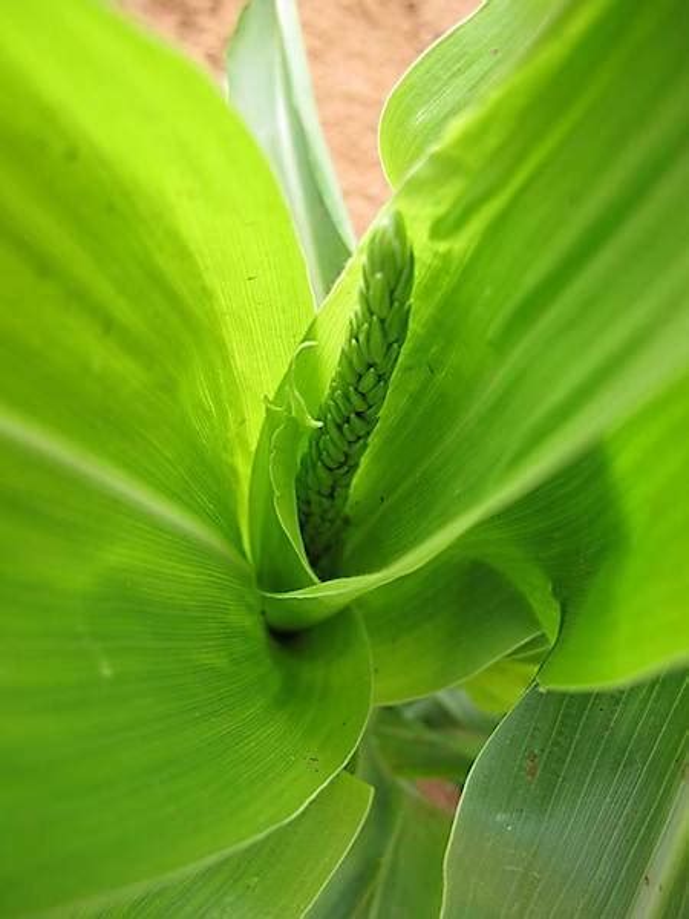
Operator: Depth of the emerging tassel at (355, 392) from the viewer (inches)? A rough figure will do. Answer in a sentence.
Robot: The distance from the camera to the emerging tassel at (355, 392) is 15 in.
